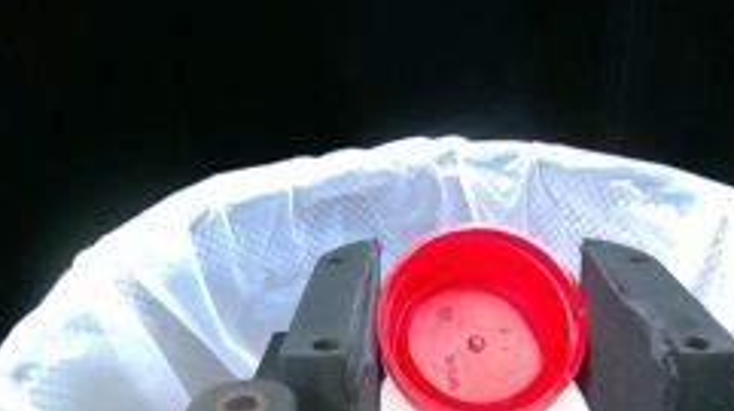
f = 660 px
Question: Would the red cap at pixel (482, 327) go between two walls 2 cm apart? Yes or no?
Answer: No.

Question: How far back from the lens is the red cap at pixel (482, 327), in centimeters? A rough figure will do.
Answer: Approximately 11 cm.

